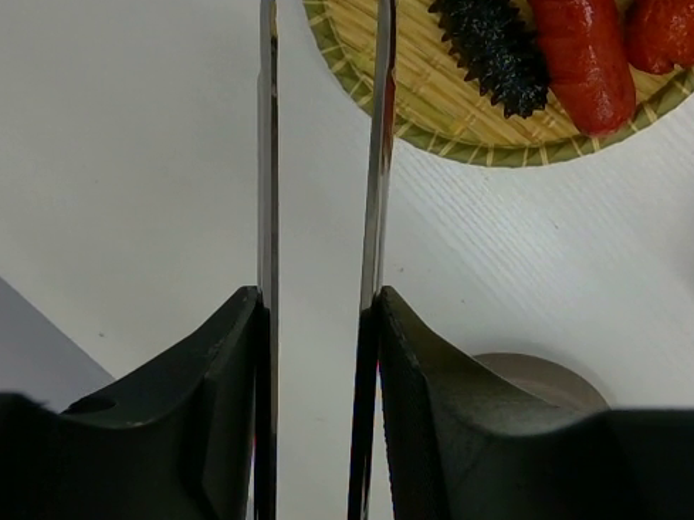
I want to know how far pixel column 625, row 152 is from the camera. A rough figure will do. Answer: Around 258 millimetres
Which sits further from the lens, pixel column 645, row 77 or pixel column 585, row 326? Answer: Pixel column 585, row 326
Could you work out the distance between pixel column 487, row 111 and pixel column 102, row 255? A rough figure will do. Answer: Around 282 millimetres
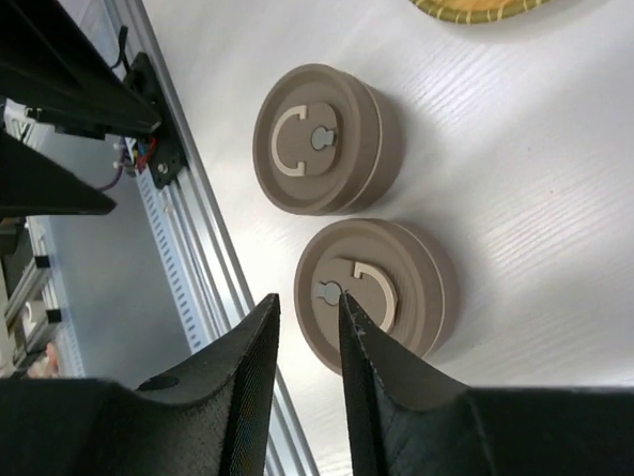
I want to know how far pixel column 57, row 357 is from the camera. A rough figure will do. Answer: Around 833 millimetres
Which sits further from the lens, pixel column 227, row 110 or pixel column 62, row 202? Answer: Pixel column 227, row 110
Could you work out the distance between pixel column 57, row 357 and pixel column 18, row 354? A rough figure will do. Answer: Around 148 millimetres
